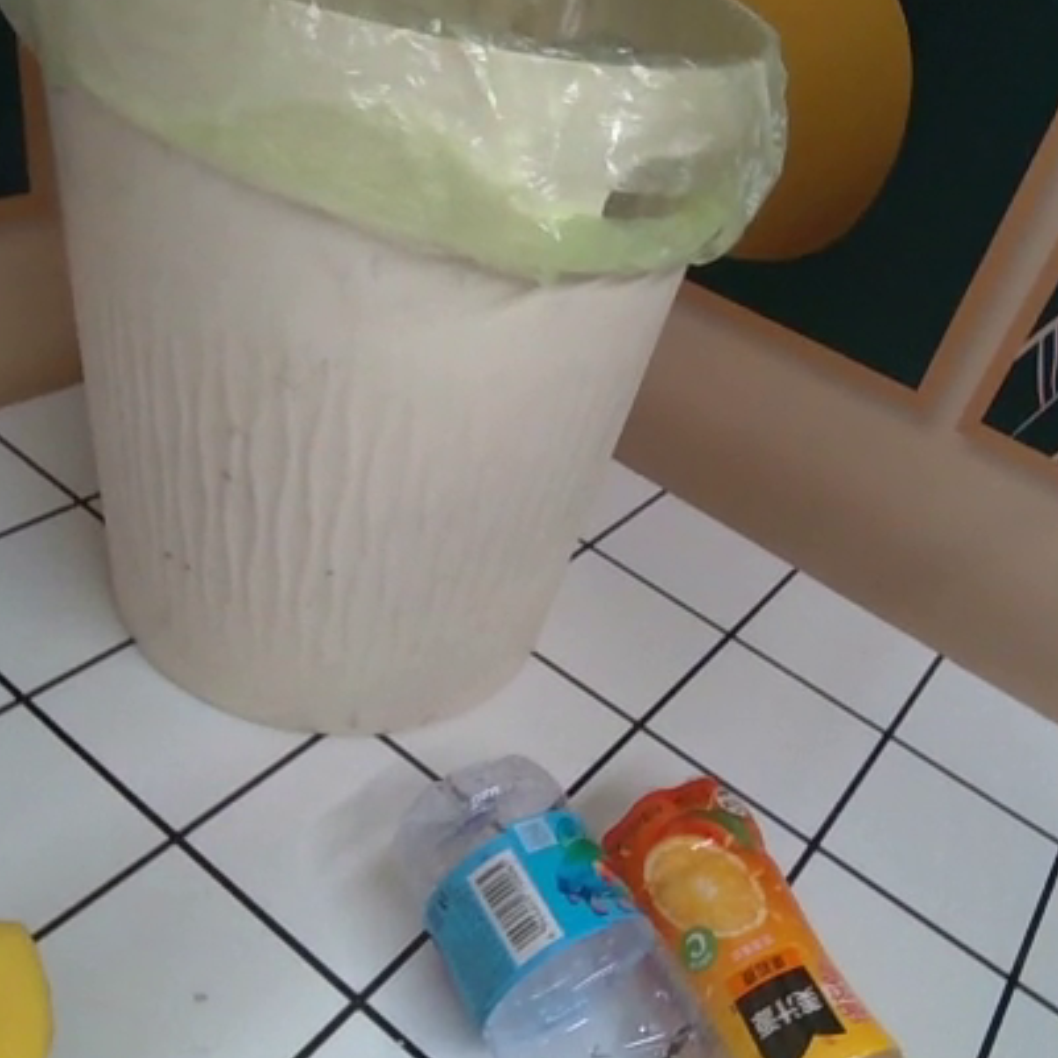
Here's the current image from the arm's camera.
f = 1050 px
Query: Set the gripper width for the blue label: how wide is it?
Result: Somewhere near 1.8 inches.
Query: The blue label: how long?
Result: My estimate is 2.6 inches.
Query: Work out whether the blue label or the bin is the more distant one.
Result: The blue label is more distant.
